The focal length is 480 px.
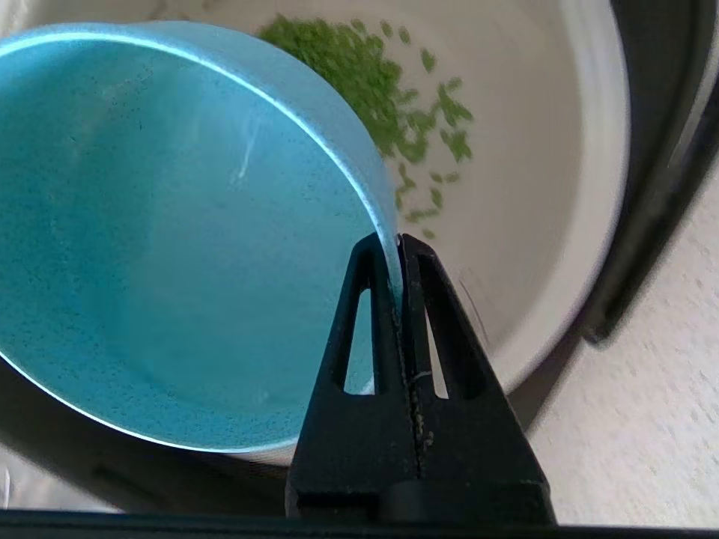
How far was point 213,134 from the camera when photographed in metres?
0.155

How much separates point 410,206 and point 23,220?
19.0 cm

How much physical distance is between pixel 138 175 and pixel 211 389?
0.256 feet

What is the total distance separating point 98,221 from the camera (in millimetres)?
162

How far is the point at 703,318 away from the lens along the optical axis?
12.77 inches

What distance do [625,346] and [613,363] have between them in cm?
1.4

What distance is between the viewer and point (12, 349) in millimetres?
141

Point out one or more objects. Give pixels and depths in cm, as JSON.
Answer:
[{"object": "bowl", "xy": [128, 225], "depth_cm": 16.6}]

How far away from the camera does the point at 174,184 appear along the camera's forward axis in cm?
16.4

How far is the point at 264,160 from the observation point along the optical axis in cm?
15.8

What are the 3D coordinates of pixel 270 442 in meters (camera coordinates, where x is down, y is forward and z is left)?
(0.056, 0.156, 0.029)

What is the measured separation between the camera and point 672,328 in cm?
32.8

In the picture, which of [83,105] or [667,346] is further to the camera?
[667,346]

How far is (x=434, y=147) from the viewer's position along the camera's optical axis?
27.1 centimetres

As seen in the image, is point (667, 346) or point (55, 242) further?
point (667, 346)

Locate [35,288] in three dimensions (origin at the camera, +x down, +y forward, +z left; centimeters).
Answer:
(0.6, 15.1, 10.4)
